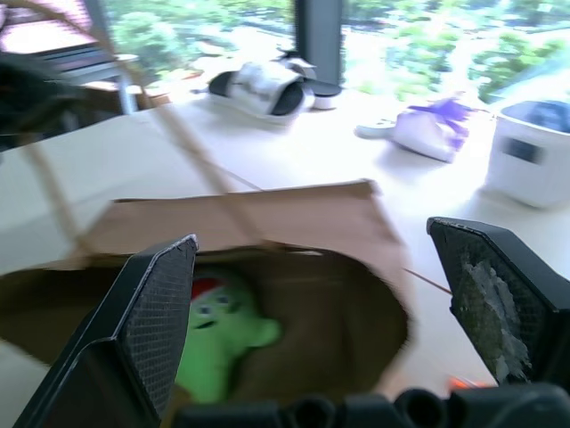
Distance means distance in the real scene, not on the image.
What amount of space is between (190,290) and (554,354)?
0.273ft

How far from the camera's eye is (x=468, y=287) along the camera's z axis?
3.21 inches

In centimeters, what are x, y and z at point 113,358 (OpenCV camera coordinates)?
(-2.9, 2.5, 5.9)

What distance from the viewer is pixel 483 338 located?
0.245 feet

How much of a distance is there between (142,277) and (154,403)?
0.080 ft

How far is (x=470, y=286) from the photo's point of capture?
8.1cm

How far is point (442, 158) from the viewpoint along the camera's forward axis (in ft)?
1.521

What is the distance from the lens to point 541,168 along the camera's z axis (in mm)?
341

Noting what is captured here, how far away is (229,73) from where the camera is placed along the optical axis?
68.3 centimetres

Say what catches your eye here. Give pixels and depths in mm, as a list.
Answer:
- green toy (218, 337): 226 mm

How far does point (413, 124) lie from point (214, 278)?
361 mm

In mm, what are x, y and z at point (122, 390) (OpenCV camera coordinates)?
(-29, 31, 62)

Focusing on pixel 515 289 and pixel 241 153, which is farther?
pixel 241 153

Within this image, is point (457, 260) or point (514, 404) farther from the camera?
point (457, 260)

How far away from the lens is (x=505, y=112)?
0.383 meters

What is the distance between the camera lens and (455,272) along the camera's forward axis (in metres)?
0.088

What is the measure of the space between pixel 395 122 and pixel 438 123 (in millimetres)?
57

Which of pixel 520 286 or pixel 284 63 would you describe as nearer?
pixel 520 286
